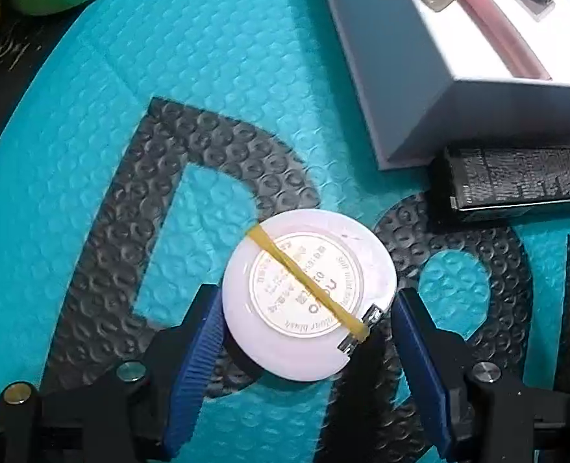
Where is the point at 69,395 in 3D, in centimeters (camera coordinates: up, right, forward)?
(-3.8, -4.8, 7.4)

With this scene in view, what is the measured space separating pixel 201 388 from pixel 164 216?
64 mm

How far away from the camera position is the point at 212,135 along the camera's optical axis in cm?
14.6

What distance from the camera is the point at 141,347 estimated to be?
0.123 meters

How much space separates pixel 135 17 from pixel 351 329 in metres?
0.162

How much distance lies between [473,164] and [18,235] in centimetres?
17.5

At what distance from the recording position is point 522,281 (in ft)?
0.484

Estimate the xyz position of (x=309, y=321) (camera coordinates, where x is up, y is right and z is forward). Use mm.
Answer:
(-27, 7, 115)

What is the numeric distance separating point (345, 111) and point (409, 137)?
0.036 meters

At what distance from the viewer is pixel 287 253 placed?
122mm

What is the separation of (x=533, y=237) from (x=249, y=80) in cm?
14.2

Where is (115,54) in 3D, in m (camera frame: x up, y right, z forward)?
(0.075, -0.075, 0.151)

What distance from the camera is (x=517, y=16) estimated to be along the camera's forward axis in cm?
19.1

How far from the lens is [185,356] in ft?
0.288

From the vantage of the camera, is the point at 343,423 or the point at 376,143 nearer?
the point at 343,423

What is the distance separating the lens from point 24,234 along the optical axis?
12.7 cm

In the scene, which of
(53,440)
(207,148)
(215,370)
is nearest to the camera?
(53,440)

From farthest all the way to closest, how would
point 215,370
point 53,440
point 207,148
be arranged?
point 207,148
point 215,370
point 53,440

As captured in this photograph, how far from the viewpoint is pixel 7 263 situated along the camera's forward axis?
4.84 inches

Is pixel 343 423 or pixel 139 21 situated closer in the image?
pixel 343 423

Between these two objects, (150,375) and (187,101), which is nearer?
(150,375)

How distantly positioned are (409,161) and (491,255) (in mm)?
52

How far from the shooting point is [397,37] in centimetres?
11.9
